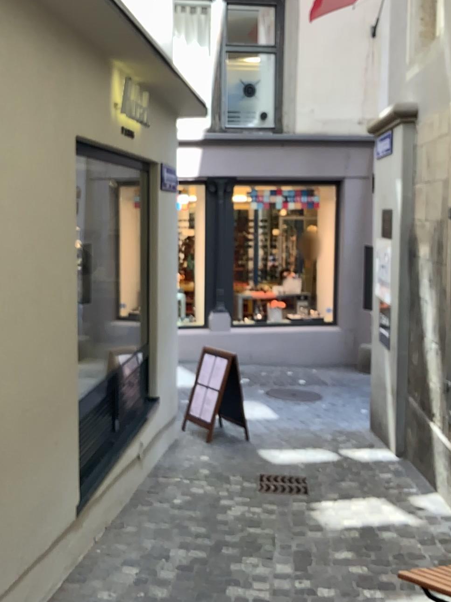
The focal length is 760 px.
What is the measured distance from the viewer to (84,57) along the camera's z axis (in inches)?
151

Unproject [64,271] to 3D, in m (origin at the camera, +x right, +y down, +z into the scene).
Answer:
(-0.74, -0.13, 3.41)

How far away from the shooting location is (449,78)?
4851 millimetres

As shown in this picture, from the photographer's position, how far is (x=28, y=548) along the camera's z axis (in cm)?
325

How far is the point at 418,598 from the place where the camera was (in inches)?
142

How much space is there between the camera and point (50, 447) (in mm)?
3488

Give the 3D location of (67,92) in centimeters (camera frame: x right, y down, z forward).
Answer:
(-76, -100, 355)

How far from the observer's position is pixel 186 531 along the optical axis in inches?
177

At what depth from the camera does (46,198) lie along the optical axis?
10.7 feet

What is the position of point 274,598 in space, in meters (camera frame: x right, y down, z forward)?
(0.23, 1.41, 3.67)

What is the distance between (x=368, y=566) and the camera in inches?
160

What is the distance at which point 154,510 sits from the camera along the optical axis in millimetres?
4834
